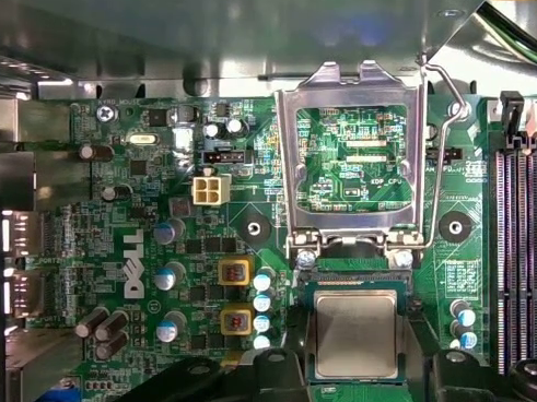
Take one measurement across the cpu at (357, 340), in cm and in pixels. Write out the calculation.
Actual span ≈ 3.4 cm
Edges: (357, 290), (357, 380)
Span in the image = 380 − 290 = 90 px
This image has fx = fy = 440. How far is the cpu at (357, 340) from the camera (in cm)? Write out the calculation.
Distance from the camera = focal length × actual span ÷ span in the image = 440 × 3.4 ÷ 90 = 16.6 cm
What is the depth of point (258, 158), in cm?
16.4
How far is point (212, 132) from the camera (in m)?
0.154
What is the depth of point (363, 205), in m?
0.163
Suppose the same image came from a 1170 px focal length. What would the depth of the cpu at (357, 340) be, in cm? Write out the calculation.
Distance from the camera = focal length × actual span ÷ span in the image = 1170 × 3.4 ÷ 90 = 44.2 cm
